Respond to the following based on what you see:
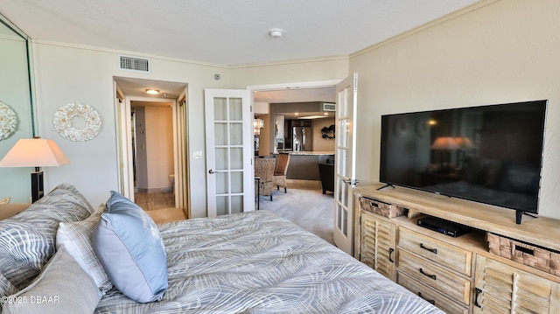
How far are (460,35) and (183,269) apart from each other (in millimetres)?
2619

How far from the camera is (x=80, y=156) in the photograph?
3.15 metres

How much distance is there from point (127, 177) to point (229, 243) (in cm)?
383

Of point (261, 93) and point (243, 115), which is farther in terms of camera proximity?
point (261, 93)

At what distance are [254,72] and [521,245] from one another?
3364mm

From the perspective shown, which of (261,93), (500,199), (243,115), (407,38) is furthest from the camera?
(261,93)

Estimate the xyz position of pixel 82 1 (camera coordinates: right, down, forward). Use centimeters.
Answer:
(-149, -117, 206)

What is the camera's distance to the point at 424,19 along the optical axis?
7.77ft

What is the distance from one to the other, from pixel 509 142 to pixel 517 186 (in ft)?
0.90

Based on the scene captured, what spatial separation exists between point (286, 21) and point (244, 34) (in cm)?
51

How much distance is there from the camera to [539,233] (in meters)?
1.45

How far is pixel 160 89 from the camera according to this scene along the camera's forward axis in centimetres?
419

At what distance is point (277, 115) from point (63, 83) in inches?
250

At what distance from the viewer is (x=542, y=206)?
1.78m

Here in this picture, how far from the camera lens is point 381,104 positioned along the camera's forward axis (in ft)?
9.72

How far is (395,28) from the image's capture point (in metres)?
2.55

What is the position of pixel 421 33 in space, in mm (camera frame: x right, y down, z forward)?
(1308, -1142, 2527)

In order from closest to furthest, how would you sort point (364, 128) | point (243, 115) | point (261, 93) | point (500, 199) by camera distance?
point (500, 199) → point (364, 128) → point (243, 115) → point (261, 93)

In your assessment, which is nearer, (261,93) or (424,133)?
(424,133)

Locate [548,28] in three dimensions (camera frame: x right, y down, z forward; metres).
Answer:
(1.69, -0.81, 1.72)

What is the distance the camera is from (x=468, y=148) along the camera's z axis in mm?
1929

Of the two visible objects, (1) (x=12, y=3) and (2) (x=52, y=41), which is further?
(2) (x=52, y=41)

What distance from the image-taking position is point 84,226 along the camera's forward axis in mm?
1164
